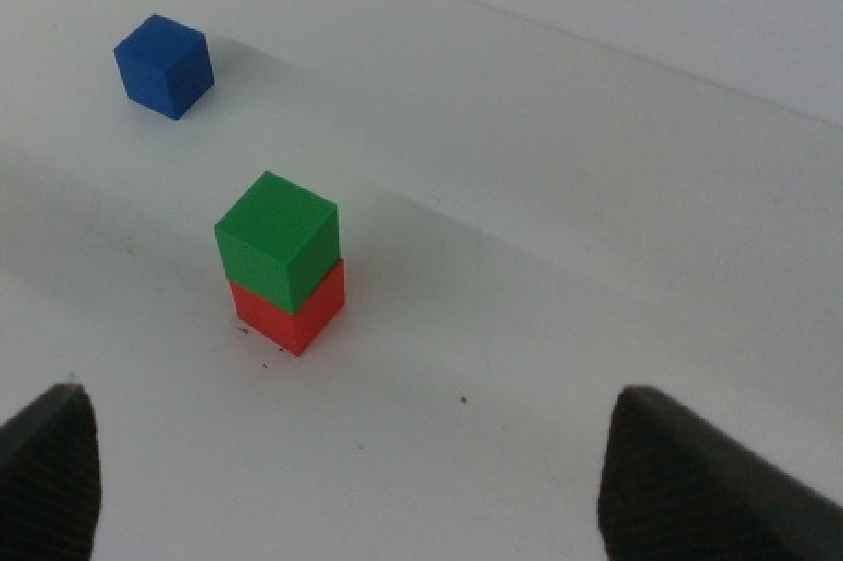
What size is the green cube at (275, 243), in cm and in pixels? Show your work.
Physical span ≈ 6.9 cm
Opposite edges: (249, 290), (306, 189)
Span in the image = √((306 − 249)² + (290 − 189)²) = 116 px
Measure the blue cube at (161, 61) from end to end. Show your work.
Physical span ≈ 6.8 cm
Opposite edges: (131, 33), (198, 97)
Span in the image = √((198 − 131)² + (97 − 33)²) = 93 px
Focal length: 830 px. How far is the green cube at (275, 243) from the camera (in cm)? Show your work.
Distance from the camera = focal length × physical span / span in the image = 830 × 6.9 / 116 = 49.4 cm
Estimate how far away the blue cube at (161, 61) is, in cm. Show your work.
Distance from the camera = focal length × physical span / span in the image = 830 × 6.8 / 93 = 60.7 cm
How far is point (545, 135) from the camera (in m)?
0.621
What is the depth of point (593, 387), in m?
0.504
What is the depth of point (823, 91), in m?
0.598
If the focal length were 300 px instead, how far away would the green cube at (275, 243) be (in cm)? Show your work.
Distance from the camera = focal length × physical span / span in the image = 300 × 6.9 / 116 = 17.8 cm
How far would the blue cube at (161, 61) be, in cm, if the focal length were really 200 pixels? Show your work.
Distance from the camera = focal length × physical span / span in the image = 200 × 6.8 / 93 = 14.6 cm
